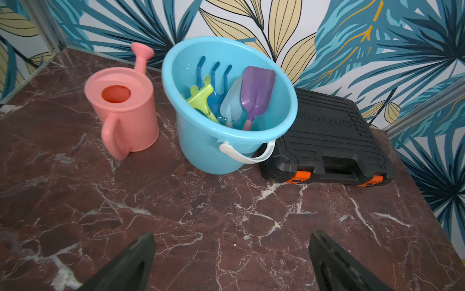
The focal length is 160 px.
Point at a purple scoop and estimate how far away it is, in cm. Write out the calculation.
Location: (259, 78)
Opposite edges: (240, 96), (269, 102)
Span in the image = √((269 − 240)² + (102 − 96)²) = 30 px
Real span ≈ 6.5 cm
Depth = focal length × real span ÷ span in the image = 160 × 6.5 ÷ 30 = 34.7 cm
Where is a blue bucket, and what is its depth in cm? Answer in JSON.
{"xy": [221, 159], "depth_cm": 28.1}
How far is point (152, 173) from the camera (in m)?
0.326
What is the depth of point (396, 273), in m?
0.365
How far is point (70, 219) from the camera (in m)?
0.256
